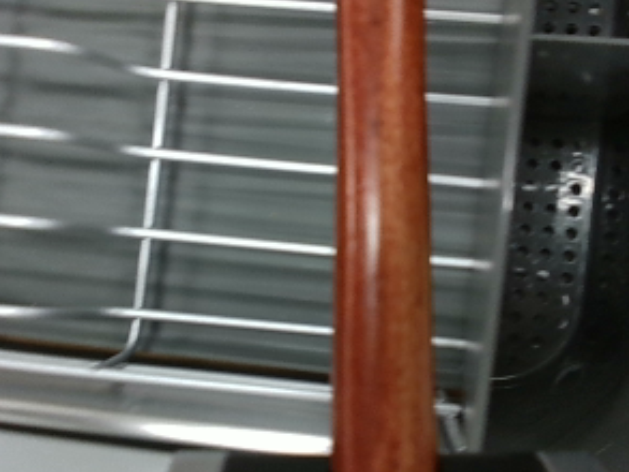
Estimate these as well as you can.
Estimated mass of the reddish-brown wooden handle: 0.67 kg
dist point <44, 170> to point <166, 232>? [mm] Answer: 69 mm
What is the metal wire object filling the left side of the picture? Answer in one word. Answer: Rack
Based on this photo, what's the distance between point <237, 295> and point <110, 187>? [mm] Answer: 70 mm
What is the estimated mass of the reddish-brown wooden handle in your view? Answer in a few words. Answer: 0.67 kg
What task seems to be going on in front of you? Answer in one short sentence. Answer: A reddish-brown wooden handle is being held or moved over a metal dish rack.
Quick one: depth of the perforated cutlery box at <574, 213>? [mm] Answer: 237 mm
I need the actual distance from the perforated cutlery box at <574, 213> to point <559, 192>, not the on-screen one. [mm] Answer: 10 mm
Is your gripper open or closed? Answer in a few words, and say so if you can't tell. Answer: Can't tell from this view.
